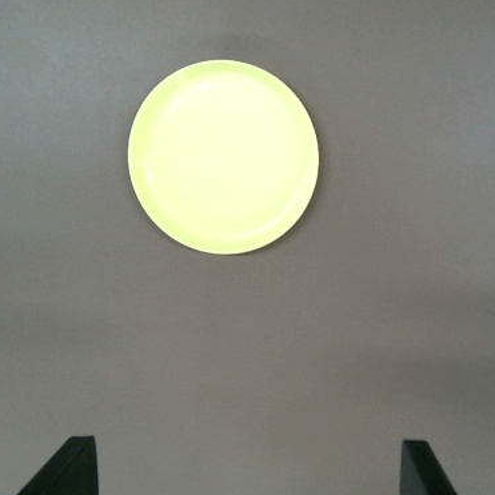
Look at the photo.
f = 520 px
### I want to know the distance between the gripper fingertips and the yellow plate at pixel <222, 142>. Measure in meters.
0.391 m

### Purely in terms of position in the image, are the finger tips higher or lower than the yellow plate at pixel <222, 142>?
lower

